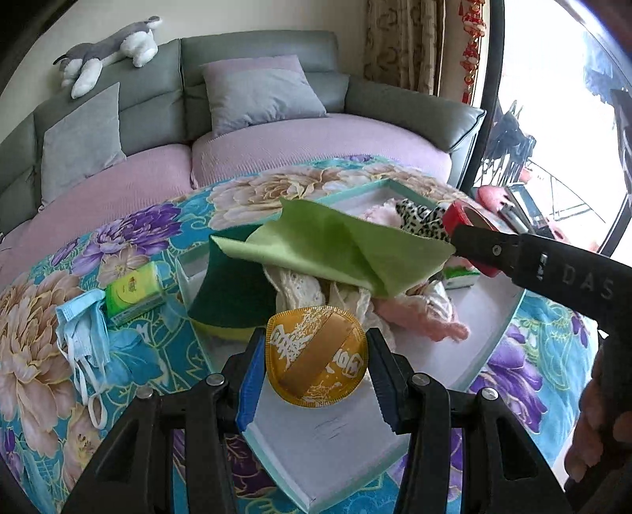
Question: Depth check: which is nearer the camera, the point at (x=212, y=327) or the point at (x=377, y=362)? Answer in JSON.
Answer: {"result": "point at (x=377, y=362)"}

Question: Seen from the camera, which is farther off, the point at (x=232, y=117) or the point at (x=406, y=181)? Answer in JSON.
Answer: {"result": "point at (x=232, y=117)"}

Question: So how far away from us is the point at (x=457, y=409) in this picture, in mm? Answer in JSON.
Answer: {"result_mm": 62}

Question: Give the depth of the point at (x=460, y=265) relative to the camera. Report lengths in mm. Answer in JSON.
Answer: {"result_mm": 197}

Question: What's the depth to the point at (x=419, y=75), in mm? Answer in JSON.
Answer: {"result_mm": 814}

